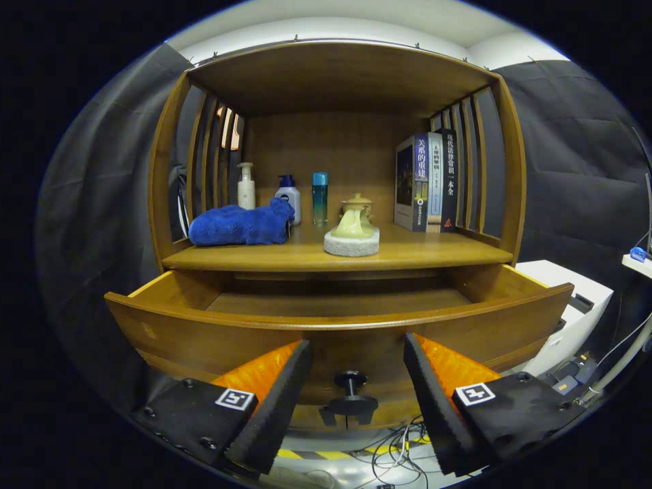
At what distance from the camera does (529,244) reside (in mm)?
830

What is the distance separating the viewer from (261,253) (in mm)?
309

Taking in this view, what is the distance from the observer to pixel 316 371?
0.142m

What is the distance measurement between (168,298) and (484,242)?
21.34 inches

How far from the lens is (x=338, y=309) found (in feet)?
1.181

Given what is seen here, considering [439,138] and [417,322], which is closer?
[417,322]

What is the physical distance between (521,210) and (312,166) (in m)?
0.514

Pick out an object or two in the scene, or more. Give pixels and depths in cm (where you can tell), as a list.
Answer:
- drawer knob (350,393)
- blue towel (242,226): 33.4 cm
- sponge brush (352,231): 28.6 cm

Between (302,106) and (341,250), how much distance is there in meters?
0.497

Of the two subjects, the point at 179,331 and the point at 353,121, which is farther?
the point at 353,121

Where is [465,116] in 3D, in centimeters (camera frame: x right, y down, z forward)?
(28.9, -33.3, 33.6)

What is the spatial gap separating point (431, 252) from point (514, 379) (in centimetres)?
25.8

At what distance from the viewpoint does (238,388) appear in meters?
0.077

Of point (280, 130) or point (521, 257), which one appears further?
point (521, 257)

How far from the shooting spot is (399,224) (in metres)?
0.550

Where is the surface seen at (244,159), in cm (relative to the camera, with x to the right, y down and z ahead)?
(-24.3, -28.0, 57.0)

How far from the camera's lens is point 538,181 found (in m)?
0.714

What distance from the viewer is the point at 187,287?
311 mm
